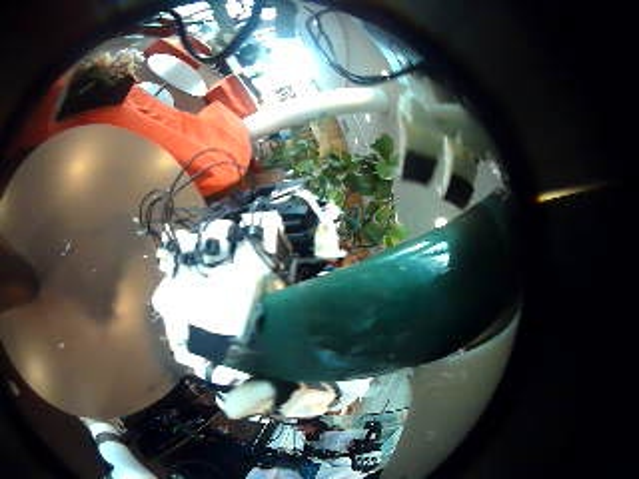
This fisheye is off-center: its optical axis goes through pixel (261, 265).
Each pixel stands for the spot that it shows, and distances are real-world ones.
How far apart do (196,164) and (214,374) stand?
1044mm

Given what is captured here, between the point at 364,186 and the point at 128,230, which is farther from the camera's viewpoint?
the point at 364,186

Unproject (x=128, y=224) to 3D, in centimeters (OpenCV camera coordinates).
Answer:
(-37.3, -11.9, 33.1)

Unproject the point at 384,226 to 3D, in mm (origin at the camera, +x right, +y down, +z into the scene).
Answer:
(1467, -464, 1396)

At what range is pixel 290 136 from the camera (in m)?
3.043

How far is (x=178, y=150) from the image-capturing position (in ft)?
2.014

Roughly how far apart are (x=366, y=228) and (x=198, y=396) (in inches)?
82.88

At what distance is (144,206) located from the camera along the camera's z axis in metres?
0.375

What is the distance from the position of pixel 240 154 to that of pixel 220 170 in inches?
26.12

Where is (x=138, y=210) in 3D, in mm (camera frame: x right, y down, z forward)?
(-365, -168, 358)

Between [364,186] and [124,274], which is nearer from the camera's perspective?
[124,274]

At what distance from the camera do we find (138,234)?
1.178ft

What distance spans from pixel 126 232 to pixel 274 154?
327.0 cm

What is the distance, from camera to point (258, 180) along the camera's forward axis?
2699 mm

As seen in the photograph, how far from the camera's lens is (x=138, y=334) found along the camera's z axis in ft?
1.047

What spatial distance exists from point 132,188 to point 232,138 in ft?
6.077

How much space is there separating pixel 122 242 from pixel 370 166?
6.706ft

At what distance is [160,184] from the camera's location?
0.423m

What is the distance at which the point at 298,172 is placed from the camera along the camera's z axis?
178.7cm

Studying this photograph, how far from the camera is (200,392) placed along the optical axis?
20.07 inches
